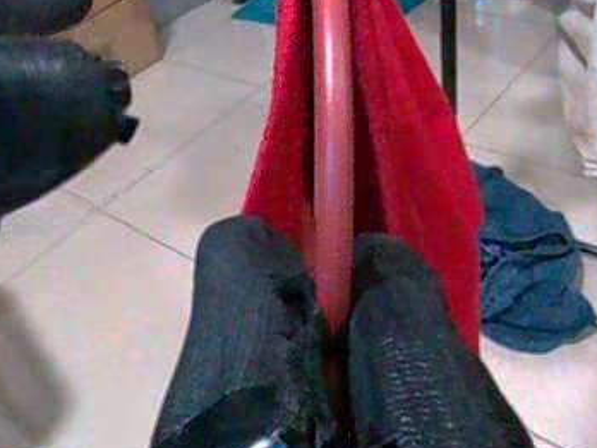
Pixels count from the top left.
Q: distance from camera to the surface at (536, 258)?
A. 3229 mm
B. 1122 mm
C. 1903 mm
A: B. 1122 mm
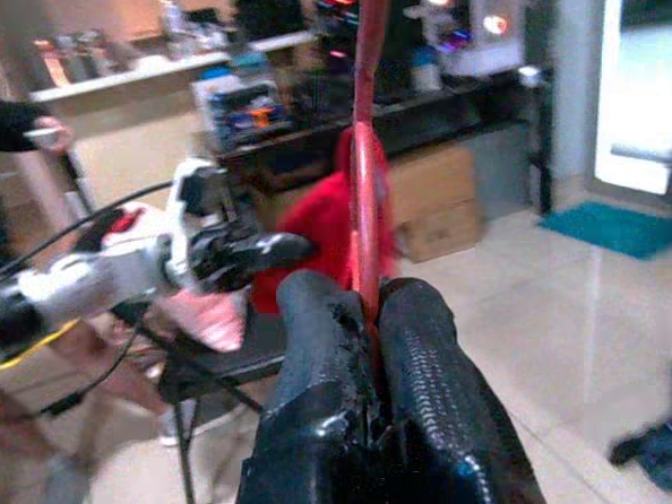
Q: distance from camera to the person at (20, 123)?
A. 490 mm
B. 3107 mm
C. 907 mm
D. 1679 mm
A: C. 907 mm
